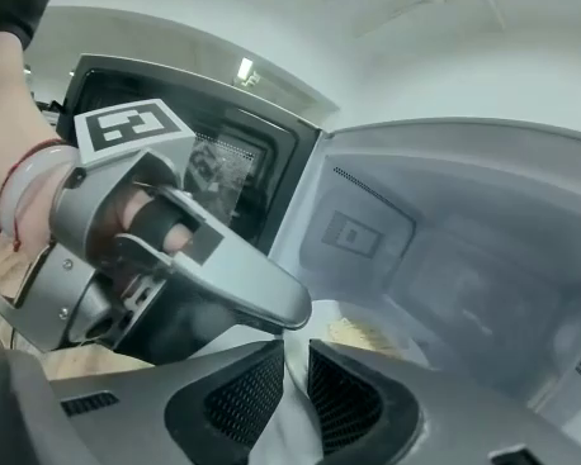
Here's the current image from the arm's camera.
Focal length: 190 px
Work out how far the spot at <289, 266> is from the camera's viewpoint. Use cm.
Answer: 26.4 cm
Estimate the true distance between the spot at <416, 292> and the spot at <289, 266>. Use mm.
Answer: 255 mm
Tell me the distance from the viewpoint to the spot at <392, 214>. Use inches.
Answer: 12.3 in
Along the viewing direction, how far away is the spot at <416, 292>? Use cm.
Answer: 31.4 cm
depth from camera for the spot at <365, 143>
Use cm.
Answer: 16.7 cm
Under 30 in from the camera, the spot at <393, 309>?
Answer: yes
